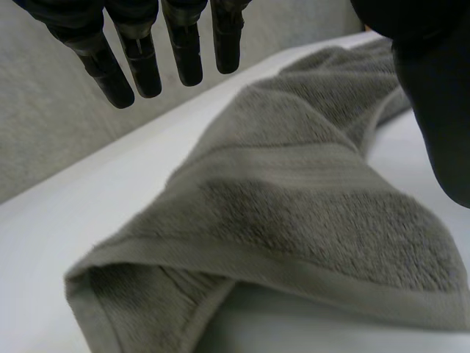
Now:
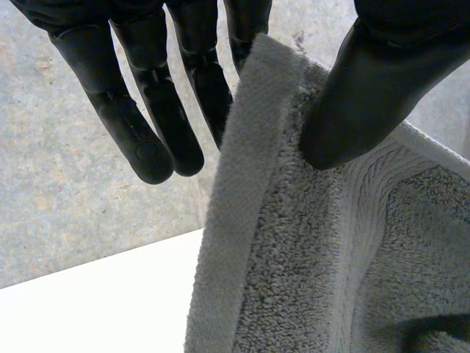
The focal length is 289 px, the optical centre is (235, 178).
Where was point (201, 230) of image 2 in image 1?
[115, 142]
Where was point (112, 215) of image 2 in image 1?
[11, 148]
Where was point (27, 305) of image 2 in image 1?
out of view
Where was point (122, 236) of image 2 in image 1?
[32, 168]
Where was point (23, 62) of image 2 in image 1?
out of view
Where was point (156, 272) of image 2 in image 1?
[77, 185]
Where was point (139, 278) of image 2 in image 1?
[62, 194]
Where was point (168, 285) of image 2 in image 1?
[91, 189]
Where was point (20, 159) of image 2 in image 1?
out of view
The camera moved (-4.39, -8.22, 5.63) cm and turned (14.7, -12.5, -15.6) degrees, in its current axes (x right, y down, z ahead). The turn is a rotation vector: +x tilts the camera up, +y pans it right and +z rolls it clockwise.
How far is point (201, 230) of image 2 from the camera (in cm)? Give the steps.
Same point in image 1: (115, 142)
Lens distortion: small
Without the rotation = (115, 142) rotated by (-14.7, 12.5, 15.6) degrees = (187, 195)
Disparity in y = 195 − 230 = -35 px
Pixels from centre = 195 − 178 = 17 px
Depth = (focal length × move down − pixels from centre × move ahead) / disparity = (289 × (-8.22) − 17 × 5.63) / (-35) = (-2375.58 − 95.71) / (-35) = -2471.29 / (-35) = 70.6 cm
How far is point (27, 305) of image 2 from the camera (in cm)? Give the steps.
Same point in image 1: out of view, so can't triangulate
Estimated depth ≈ 49.5 cm
